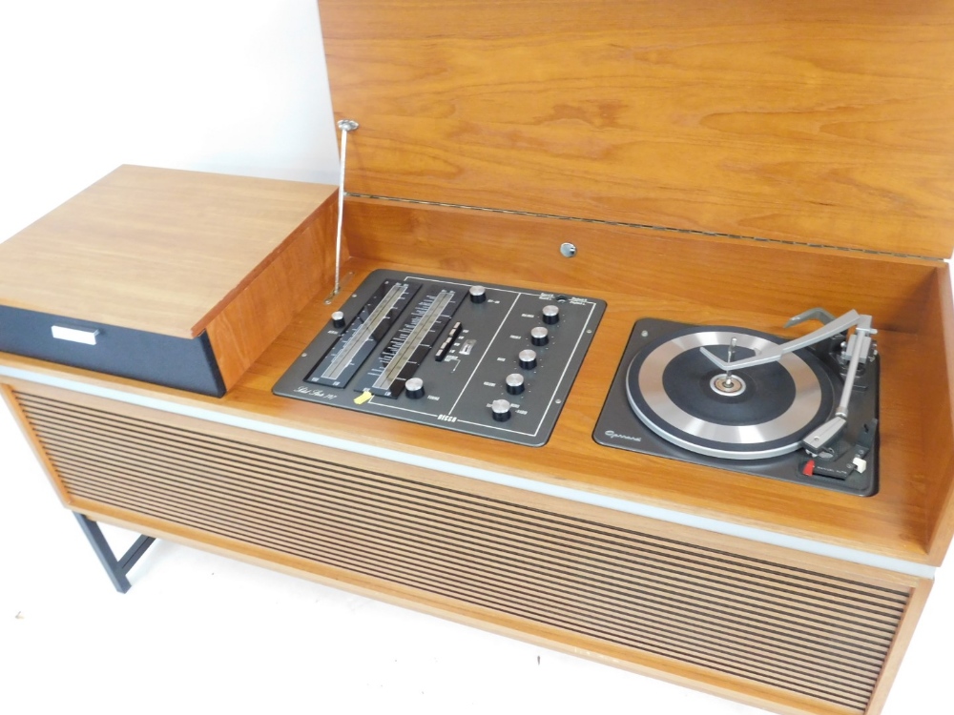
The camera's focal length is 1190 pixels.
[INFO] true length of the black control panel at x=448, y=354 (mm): 372
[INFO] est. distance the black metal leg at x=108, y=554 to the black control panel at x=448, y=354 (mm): 684
